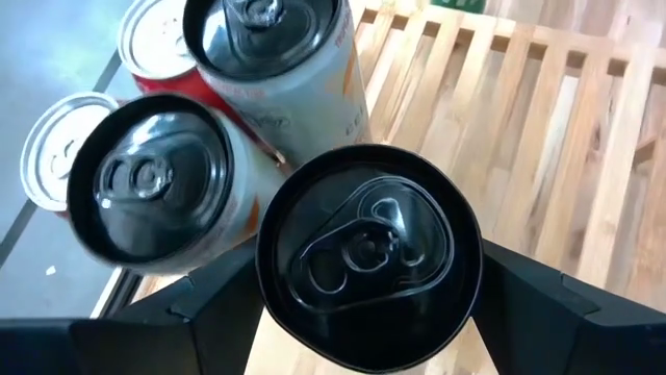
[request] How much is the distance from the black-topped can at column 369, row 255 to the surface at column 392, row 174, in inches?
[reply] 0.8 in.
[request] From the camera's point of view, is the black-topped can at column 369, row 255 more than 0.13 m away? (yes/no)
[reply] No.
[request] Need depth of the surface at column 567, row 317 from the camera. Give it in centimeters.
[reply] 6.1 cm.
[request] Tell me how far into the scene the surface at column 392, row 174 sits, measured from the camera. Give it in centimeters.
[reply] 8.7 cm.
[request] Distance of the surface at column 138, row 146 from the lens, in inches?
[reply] 4.0 in.
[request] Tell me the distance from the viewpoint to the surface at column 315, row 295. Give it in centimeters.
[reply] 8.3 cm.
